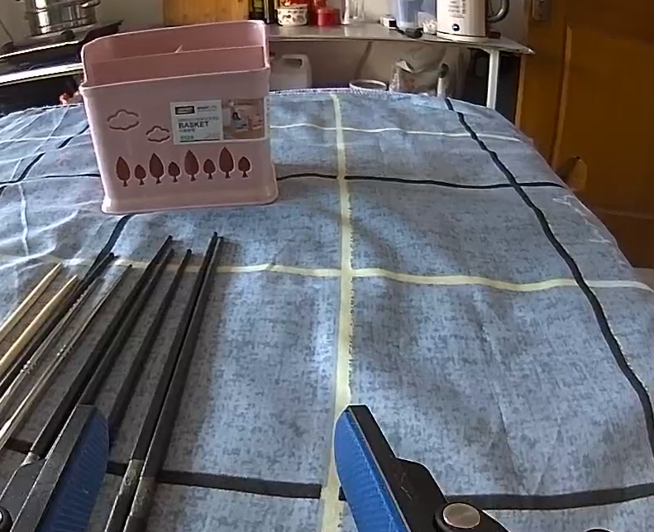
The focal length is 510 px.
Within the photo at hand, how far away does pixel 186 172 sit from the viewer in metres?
0.389

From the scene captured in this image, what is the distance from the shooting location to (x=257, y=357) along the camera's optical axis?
25.4cm

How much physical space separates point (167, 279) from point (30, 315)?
0.299 feet

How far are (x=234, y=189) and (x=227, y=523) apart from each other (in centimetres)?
28.2

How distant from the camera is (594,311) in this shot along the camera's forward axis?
288mm

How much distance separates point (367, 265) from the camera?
12.73 inches

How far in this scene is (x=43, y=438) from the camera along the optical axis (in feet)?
0.633

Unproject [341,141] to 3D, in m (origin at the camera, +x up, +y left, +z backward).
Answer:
(0.134, -0.018, -0.540)

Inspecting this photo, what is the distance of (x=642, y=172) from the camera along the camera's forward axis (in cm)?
152.1

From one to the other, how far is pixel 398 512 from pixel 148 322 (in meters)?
0.226

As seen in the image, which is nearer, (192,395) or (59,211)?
(192,395)

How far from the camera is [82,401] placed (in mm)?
216

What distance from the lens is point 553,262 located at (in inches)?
13.20

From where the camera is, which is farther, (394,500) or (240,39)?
(240,39)

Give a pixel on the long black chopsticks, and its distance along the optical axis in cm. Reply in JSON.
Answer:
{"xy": [181, 350], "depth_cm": 25.3}

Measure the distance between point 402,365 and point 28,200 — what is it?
0.366 m

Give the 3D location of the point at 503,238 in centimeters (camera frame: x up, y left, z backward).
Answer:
(2.1, -13.2, -36.1)

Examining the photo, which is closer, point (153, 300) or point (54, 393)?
point (54, 393)
